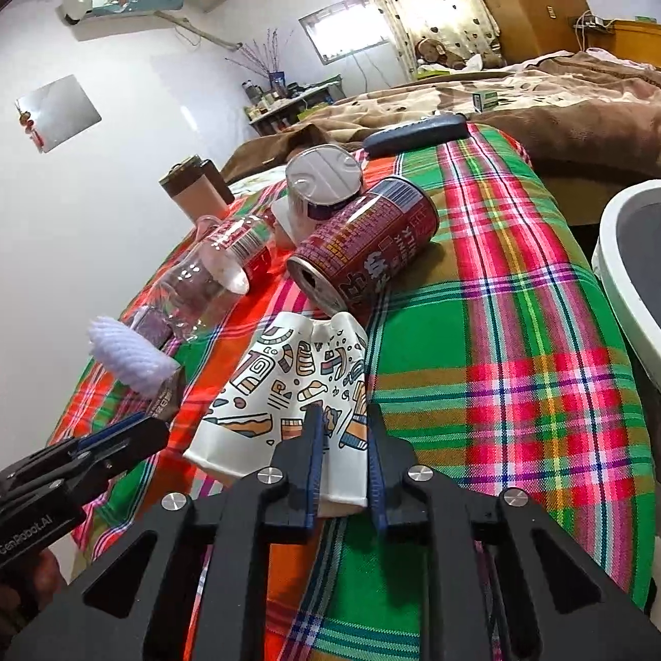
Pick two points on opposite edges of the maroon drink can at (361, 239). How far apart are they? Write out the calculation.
Real span ≈ 4.6 cm
Endpoints: (338, 213), (394, 275)
Span in pixels = √((394 - 338)² + (275 - 213)²) = 84 px
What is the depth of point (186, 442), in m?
0.167
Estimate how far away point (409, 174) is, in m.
0.289
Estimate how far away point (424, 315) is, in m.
0.156
